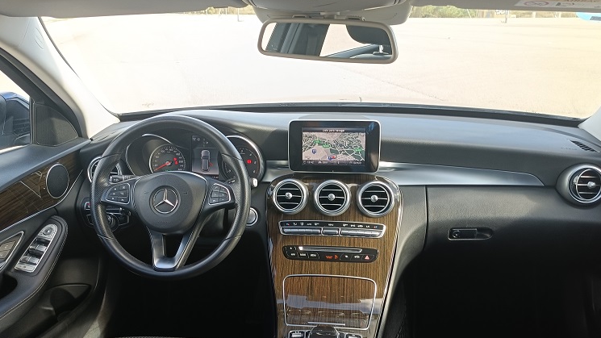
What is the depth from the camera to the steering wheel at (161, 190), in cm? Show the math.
Opposite edges: (170, 114), (170, 278)
Physical span across the view: about 37.8 cm
Span in the image = 278 - 114 = 164 px
Focal length: about 520 px
Distance from the camera = focal length * physical span / span in the image = 520 * 37.8 / 164 = 119.9 cm
